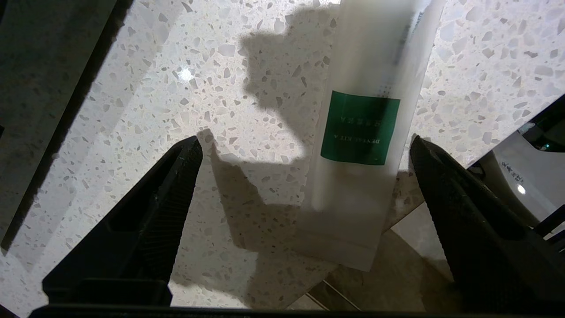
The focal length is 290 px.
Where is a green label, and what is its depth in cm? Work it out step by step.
Pixel: (362, 116)
Edges: (326, 122), (392, 134)
Apparent size = √((392 - 326)² + (134 - 122)²) = 67 px
True size ≈ 2.8 cm
Distance from the camera = focal length × true size / apparent size = 290 × 2.8 / 67 = 12.1 cm
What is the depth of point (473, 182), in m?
0.10
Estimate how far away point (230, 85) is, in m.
0.13
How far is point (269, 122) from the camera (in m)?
0.14
